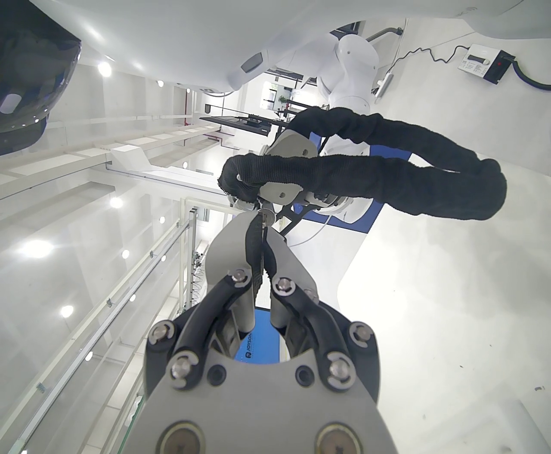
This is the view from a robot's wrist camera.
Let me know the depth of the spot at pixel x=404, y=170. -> ~0.13m
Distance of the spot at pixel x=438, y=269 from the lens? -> ~0.39m
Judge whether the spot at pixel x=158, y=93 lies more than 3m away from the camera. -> yes
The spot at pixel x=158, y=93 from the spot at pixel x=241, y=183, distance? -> ~7.20m
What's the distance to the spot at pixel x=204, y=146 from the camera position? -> ~7.23m
